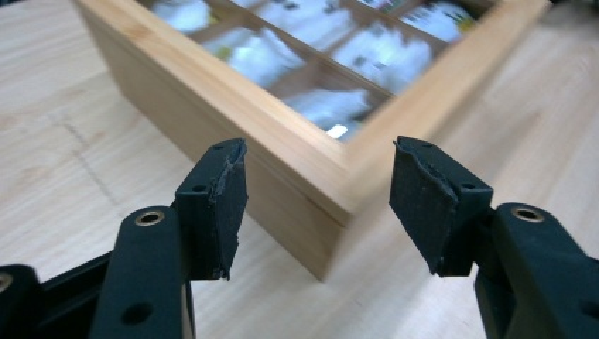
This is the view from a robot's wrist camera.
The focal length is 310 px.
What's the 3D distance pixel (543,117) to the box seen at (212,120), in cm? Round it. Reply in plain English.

Close to 29 cm.

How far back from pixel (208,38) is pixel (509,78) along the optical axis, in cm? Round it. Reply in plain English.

About 11 cm further away.

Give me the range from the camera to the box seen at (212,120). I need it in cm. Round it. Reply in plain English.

The box seen at (212,120) sits about 15 cm away.

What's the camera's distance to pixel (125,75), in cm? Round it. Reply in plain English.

Close to 22 cm.

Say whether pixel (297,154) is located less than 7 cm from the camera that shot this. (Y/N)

N

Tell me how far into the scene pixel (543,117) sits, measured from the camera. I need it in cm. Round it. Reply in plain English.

That's 27 cm.

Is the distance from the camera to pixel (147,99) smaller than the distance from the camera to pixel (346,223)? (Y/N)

N

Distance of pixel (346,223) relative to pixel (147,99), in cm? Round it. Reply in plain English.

I'd say 17 cm.

